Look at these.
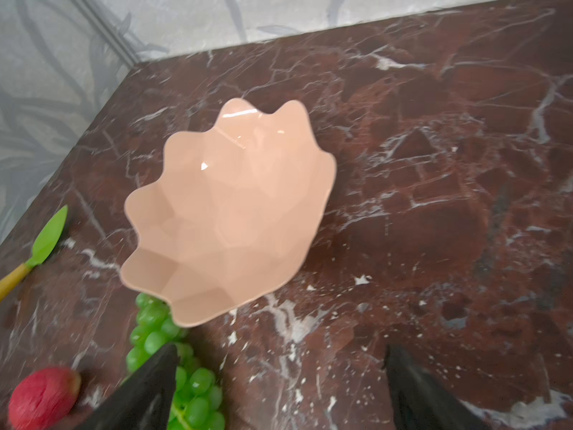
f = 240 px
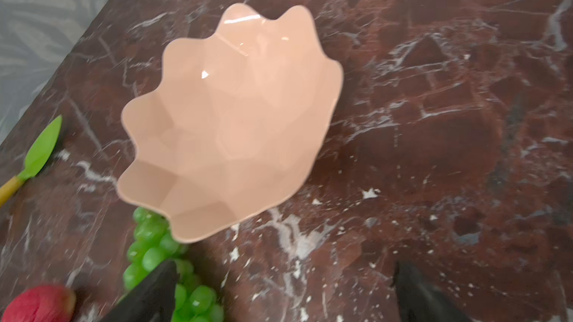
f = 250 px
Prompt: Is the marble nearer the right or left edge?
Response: Right

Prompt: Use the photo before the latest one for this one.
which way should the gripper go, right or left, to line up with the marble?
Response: Right

